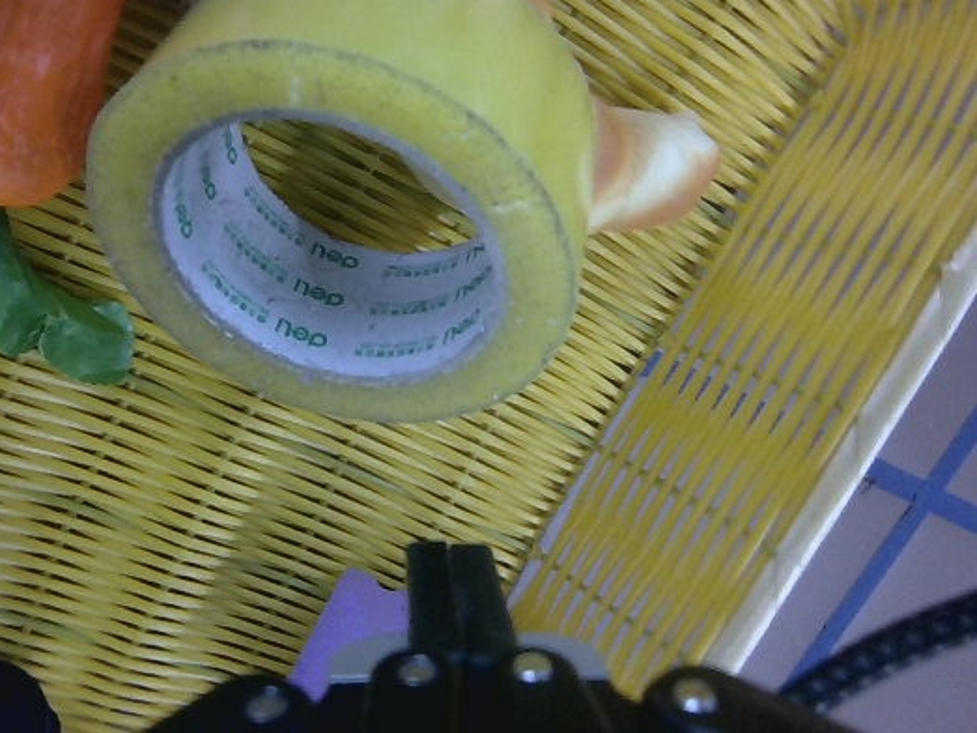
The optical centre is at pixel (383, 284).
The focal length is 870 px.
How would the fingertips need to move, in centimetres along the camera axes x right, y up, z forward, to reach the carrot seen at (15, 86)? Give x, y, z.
(-9.9, 10.5, 4.7)

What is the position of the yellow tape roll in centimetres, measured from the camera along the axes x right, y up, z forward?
(0.0, 4.5, 15.6)

